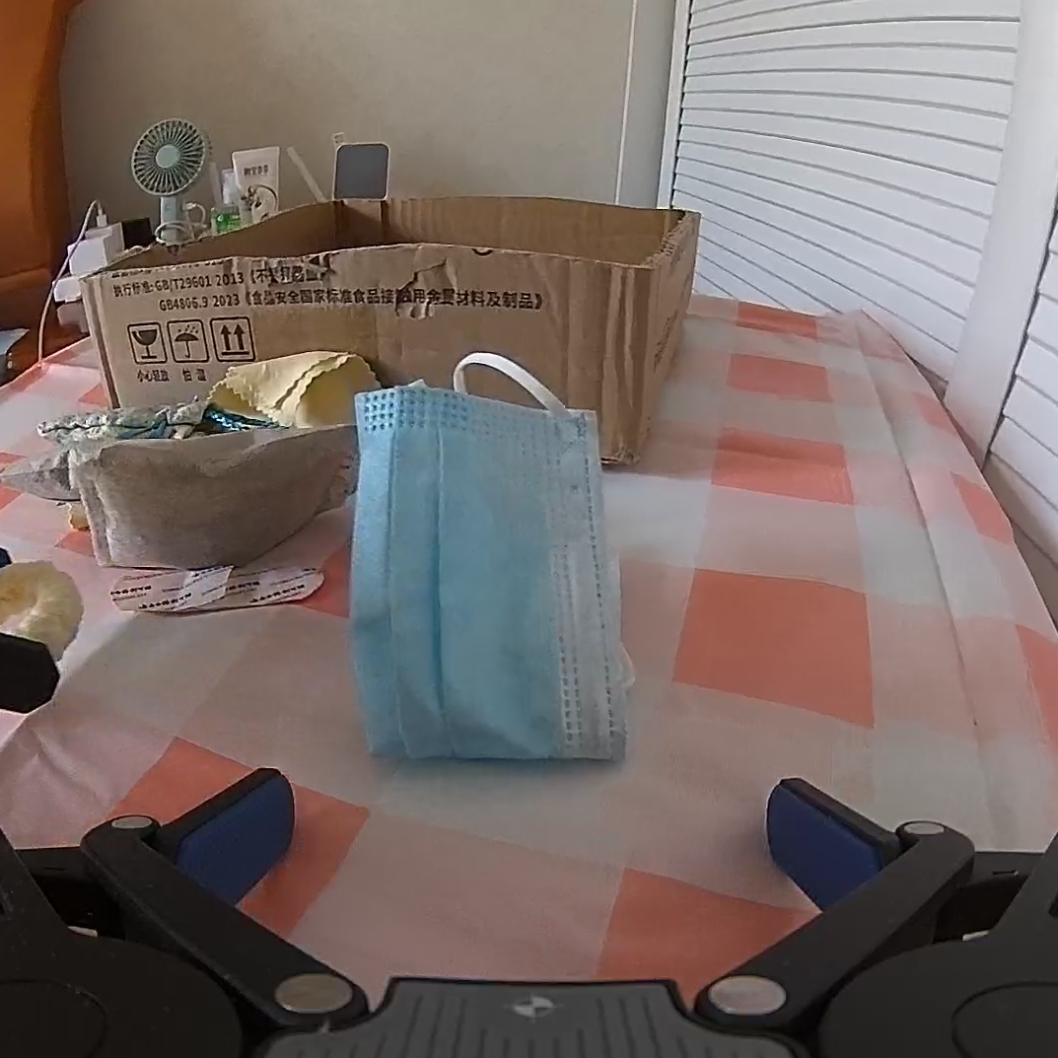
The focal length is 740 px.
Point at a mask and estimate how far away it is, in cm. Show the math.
Position in the image: (483, 587)
Opposite edges: (352, 556), (606, 556)
Span in pixels = 606 - 352 = 254 px
Actual span: about 5.9 cm
Distance from the camera = focal length * actual span / span in pixels = 740 * 5.9 / 254 = 17.2 cm
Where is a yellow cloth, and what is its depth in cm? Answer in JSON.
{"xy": [302, 390], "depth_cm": 24.7}
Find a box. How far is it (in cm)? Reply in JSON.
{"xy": [411, 284], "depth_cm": 23.9}
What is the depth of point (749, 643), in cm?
19.9
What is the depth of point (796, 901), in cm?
13.5
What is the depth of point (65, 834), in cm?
13.7
